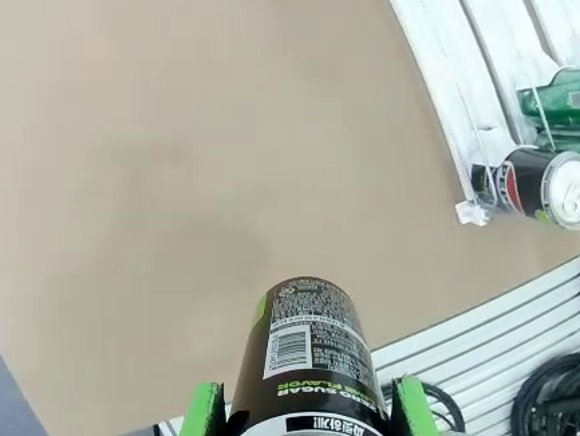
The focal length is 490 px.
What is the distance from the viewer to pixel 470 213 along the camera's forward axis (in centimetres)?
44.3

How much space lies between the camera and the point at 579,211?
1.014ft

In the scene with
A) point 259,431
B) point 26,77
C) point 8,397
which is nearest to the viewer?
point 259,431

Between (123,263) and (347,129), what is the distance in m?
0.24

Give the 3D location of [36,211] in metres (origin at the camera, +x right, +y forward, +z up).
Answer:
(-0.243, 0.425, 0.010)

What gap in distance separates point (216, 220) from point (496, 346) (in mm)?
459

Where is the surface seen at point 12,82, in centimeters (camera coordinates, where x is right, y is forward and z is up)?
(-26.2, 40.3, 13.7)

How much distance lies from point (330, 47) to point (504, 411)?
58.8cm

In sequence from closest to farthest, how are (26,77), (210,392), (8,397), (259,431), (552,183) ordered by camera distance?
1. (259,431)
2. (210,392)
3. (552,183)
4. (26,77)
5. (8,397)

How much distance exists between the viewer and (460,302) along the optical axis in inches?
18.51

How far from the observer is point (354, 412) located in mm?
116

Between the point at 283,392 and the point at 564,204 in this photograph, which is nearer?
the point at 283,392

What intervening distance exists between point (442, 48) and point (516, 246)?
0.21 metres

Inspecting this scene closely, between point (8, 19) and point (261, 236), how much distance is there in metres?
0.33

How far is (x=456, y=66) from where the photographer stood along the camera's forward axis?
423 mm

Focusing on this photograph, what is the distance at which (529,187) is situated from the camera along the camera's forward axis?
330 millimetres

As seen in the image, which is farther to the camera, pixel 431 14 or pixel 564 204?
pixel 431 14

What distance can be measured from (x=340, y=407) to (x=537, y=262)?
1.424ft

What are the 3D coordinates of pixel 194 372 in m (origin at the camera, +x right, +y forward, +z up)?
(-0.094, 0.464, -0.154)

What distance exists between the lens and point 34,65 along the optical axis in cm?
40.2

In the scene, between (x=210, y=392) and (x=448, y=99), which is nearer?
(x=210, y=392)

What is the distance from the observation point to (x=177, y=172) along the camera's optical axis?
430mm

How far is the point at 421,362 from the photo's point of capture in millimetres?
638
